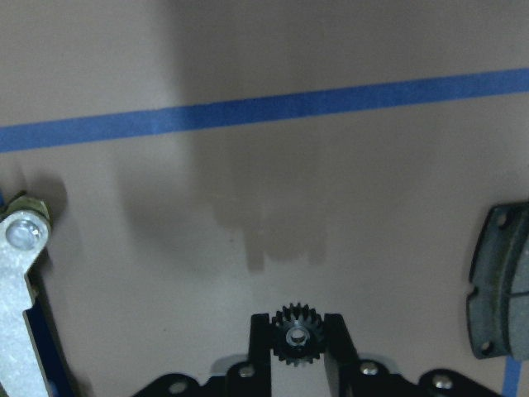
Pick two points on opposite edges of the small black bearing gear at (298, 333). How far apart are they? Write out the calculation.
True size ≈ 2.1 cm
Edges: (297, 304), (299, 362)
Apparent size = sqrt((299 - 297)^2 + (362 - 304)^2) = 58 px
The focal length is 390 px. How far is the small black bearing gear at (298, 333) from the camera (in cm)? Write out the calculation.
Distance = focal length * true size / apparent size = 390 * 2.1 / 58 = 14.1 cm
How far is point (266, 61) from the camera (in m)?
0.152
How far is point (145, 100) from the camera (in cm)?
15.2
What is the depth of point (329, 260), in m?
0.187
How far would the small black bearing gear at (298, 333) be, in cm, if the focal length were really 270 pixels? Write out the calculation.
Distance = focal length * true size / apparent size = 270 * 2.1 / 58 = 9.8 cm
